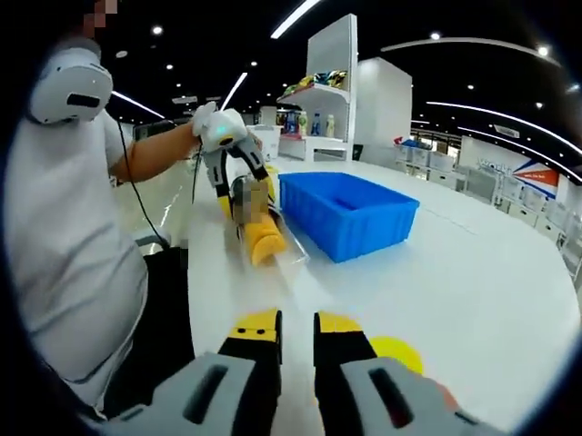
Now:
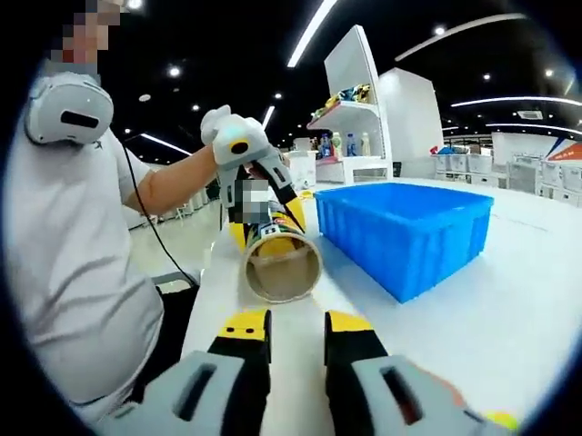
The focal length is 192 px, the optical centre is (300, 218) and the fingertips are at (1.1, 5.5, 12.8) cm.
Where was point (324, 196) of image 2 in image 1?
[286, 179]
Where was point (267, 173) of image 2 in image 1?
[246, 156]
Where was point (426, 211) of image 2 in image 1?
[363, 202]
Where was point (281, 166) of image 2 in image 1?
[256, 150]
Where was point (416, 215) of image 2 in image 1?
[354, 204]
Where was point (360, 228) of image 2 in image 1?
[310, 207]
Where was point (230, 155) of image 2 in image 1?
[217, 146]
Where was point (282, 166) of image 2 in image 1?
[257, 150]
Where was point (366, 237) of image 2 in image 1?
[314, 215]
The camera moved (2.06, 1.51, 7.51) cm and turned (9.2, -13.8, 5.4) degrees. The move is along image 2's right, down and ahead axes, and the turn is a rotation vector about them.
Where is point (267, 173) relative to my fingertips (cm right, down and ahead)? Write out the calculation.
In image 1: (246, 156)
Lens distortion: too large to triangulate
Depth by eye ~ 27.1 cm
Right of the camera ~ -4.8 cm
Down from the camera ~ -6.6 cm
Offset = (right, down, depth) - fingertips = (-4.8, -6.6, 27.1) - (1.1, 5.5, 12.8) = (-5.9, -12.1, 14.3) cm
Would the fingertips close on that exact spot? no
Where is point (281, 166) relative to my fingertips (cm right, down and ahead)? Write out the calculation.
In image 1: (256, 150)
Lens distortion: too large to triangulate
Depth by eye ~ 27.1 cm
Right of the camera ~ -2.8 cm
Down from the camera ~ -7.6 cm
Offset = (right, down, depth) - fingertips = (-2.8, -7.6, 27.1) - (1.1, 5.5, 12.8) = (-3.9, -13.1, 14.3) cm
Would the fingertips close on that exact spot? no
